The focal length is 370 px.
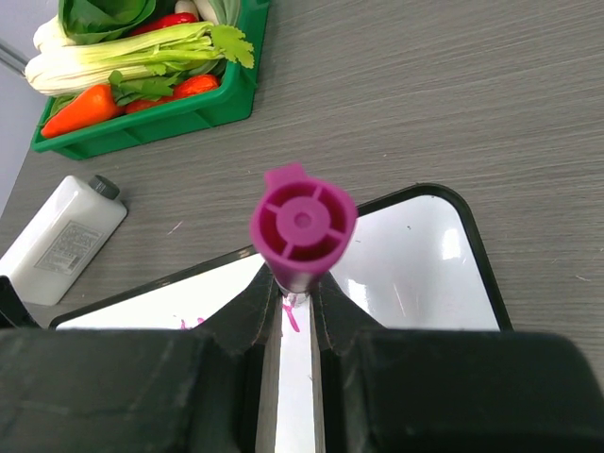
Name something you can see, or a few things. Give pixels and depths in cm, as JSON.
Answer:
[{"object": "magenta marker", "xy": [302, 225], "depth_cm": 6.2}, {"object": "white bottle", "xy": [61, 241], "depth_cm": 44.0}, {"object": "pink stroke", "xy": [292, 318], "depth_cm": 20.1}, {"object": "whiteboard", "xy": [415, 274], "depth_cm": 17.5}]

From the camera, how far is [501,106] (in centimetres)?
31.4

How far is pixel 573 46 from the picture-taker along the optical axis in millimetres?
305

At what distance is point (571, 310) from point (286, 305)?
0.638 ft

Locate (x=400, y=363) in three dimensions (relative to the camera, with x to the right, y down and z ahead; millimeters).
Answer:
(9, 12, 33)

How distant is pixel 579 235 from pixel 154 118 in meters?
0.434

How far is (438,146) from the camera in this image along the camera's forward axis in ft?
1.072

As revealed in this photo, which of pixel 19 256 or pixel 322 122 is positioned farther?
pixel 19 256

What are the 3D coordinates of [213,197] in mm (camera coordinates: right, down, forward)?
(-103, -33, 426)

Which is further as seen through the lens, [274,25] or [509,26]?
[274,25]

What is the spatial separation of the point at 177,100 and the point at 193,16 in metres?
0.130

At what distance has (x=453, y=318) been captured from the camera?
0.573 ft

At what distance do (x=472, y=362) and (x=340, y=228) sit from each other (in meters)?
0.034

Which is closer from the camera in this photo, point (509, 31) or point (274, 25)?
point (509, 31)

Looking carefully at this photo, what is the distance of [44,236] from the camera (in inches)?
16.77

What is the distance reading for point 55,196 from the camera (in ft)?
1.432

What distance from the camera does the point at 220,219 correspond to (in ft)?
1.347

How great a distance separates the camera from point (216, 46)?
39.5 centimetres
